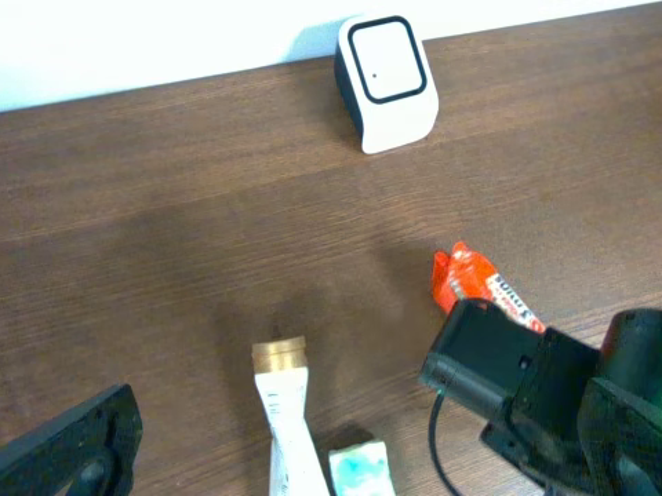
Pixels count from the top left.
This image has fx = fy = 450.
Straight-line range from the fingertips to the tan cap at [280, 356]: 30.7 centimetres.
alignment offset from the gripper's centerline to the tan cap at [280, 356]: 7.2 centimetres left, 18.2 centimetres down.
